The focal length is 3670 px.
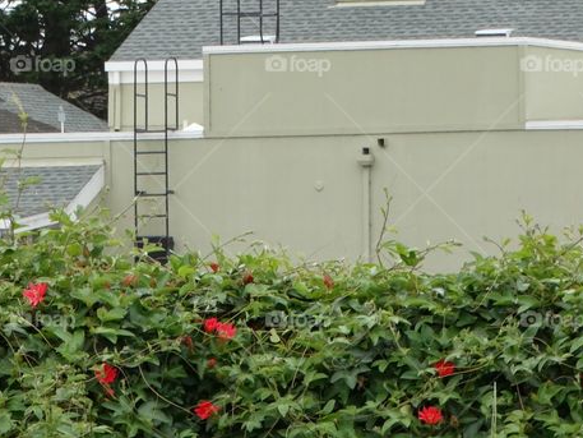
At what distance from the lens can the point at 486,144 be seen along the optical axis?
154 feet

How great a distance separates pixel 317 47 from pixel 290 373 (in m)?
34.9

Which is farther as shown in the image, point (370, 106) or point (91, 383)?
point (370, 106)

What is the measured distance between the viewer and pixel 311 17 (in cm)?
5957

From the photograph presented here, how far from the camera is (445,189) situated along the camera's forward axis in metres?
47.1

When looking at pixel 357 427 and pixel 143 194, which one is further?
pixel 143 194

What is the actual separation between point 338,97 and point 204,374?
34.8m

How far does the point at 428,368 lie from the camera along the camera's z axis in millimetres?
12563

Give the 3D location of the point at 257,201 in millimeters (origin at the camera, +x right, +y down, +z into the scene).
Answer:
(-455, -236, 48504)

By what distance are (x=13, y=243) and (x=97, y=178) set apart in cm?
3651

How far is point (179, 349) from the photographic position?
1284 centimetres

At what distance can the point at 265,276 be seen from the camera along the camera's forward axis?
44.6 ft

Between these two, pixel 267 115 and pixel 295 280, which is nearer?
pixel 295 280

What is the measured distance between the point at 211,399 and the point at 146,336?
0.38m

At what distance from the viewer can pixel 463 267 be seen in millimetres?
13455

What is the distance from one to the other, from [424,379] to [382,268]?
3.40ft

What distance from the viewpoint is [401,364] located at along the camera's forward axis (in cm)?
1259

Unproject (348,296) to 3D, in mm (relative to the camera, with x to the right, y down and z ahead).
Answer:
(208, 282, 13322)

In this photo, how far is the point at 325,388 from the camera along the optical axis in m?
12.7

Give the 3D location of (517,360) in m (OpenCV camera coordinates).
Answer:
(0.76, 0.48, 12.38)

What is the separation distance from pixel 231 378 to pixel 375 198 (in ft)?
113
